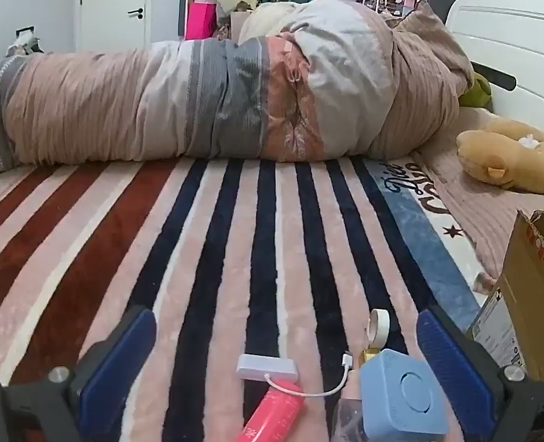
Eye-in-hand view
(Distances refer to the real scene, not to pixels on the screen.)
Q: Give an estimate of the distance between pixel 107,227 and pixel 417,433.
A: 0.459 m
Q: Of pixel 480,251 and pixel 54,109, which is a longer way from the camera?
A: pixel 54,109
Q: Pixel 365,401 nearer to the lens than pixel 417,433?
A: no
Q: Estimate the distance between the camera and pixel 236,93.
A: 0.536 m
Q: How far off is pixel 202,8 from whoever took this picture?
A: 2.034 m
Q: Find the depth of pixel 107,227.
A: 0.419 m
